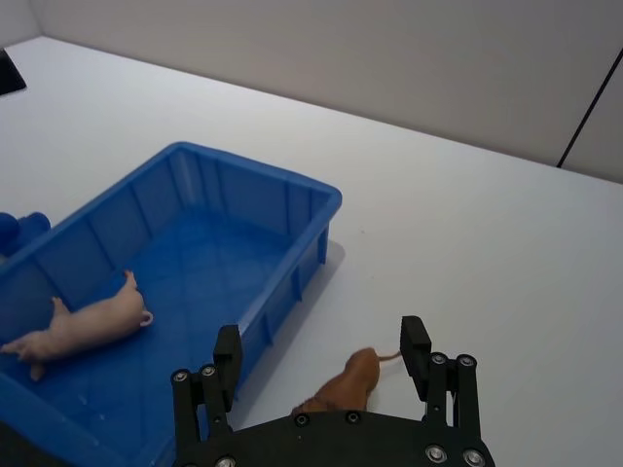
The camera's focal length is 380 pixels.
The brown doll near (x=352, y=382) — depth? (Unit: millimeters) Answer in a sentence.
The depth of the brown doll near (x=352, y=382) is 224 mm.
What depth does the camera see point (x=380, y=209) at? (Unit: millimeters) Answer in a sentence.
The distance from the camera to point (x=380, y=209) is 408 mm.
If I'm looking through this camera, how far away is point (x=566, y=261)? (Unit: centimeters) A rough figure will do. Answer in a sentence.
The camera is separated from point (x=566, y=261) by 36 cm.
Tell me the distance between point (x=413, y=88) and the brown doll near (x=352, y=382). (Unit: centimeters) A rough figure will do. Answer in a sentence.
From point (x=413, y=88) to the brown doll near (x=352, y=382) it is 41 cm.
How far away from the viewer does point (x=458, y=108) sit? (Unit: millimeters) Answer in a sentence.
Point (x=458, y=108) appears at a camera distance of 492 mm.
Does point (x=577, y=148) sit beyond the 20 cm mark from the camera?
Yep
